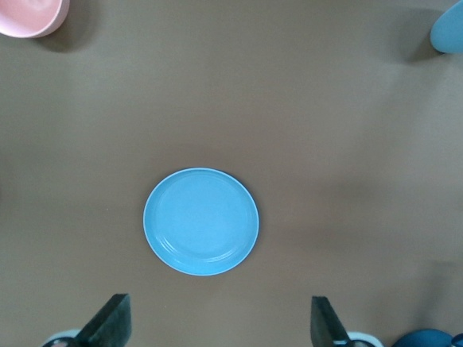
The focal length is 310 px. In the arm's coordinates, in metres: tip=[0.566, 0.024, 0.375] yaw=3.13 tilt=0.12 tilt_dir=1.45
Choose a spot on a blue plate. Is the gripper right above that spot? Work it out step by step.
Blue plate: at (200, 216)
Where the gripper would land: (238, 175)
Error right in the picture ≈ -0.068 m
Error up in the picture ≈ -0.073 m
Picture right, in the arm's axes = (cos(yaw), sin(yaw)) = (cos(3.13), sin(3.13)) = (-1.000, 0.012)
Picture up, in the arm's axes = (-sin(yaw), cos(yaw)) = (-0.012, -1.000)
Move = error right · picture right + error up · picture up = -0.068 · (-1.000, 0.012) + (-0.073) · (-0.012, -1.000) = (0.069, 0.072) m
Goal = tip + move = (0.566, 0.024) + (0.069, 0.072) = (0.635, 0.096) m
Length of the move = √(0.069² + 0.072²) = 0.100 m
Lined up (within 0.02 m)? 0.100 ≥ 0.02, so no
